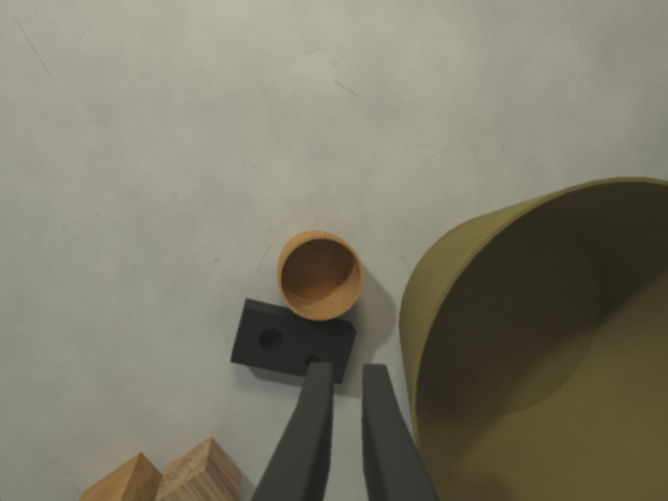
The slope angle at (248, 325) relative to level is 0 degrees.
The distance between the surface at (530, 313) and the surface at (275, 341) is 18 cm.
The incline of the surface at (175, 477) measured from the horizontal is 90 degrees.
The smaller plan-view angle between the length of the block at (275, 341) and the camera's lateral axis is 16 degrees.
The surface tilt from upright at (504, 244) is 90 degrees.
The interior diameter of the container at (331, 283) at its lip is 5 cm.
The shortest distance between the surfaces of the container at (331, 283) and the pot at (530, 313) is 3 cm.
